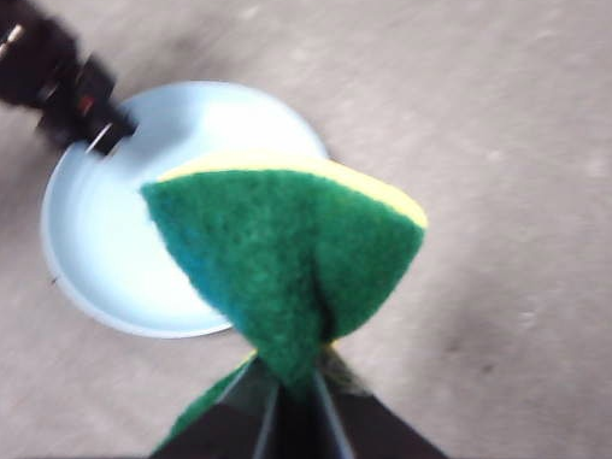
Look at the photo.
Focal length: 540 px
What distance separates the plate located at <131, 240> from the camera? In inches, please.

15.2

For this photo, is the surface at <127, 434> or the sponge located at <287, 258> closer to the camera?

sponge located at <287, 258>

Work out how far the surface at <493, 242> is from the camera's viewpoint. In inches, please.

15.3

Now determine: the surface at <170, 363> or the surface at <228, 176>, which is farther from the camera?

surface at <170, 363>

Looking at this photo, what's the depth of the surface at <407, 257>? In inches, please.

4.8

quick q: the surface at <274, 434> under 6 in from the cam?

yes

